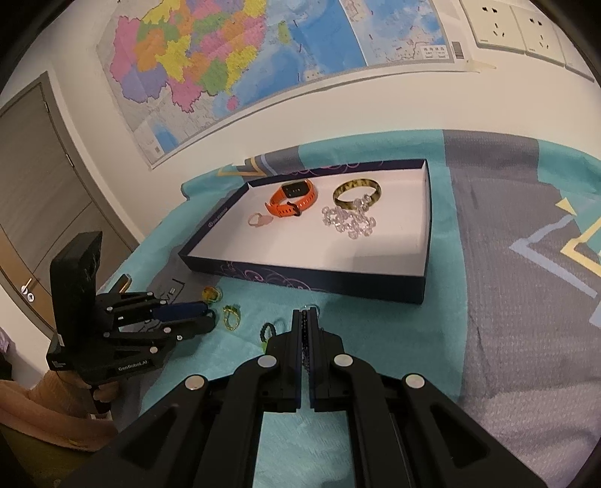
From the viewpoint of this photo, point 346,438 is 105 mm away.
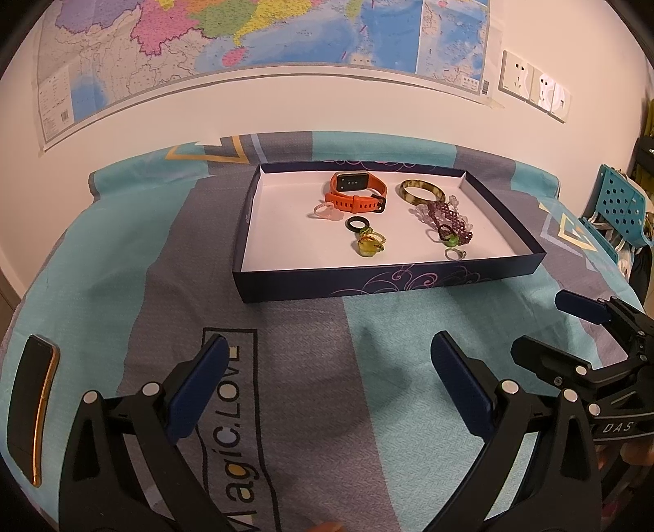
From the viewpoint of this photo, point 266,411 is 123 mm away.
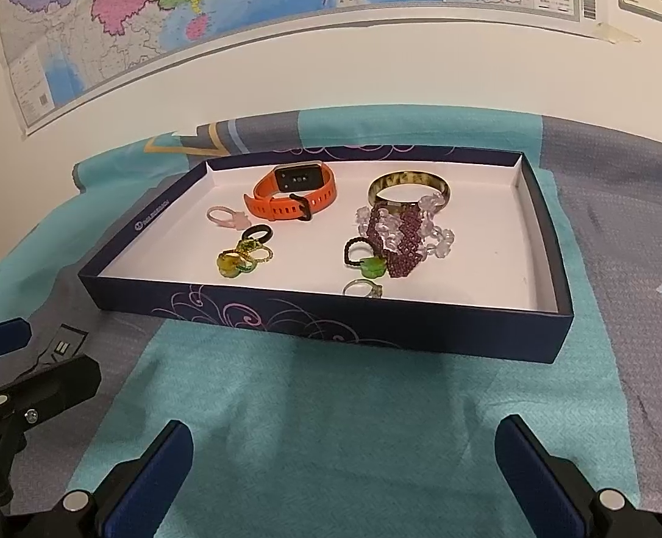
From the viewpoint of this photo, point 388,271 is 211 mm away.
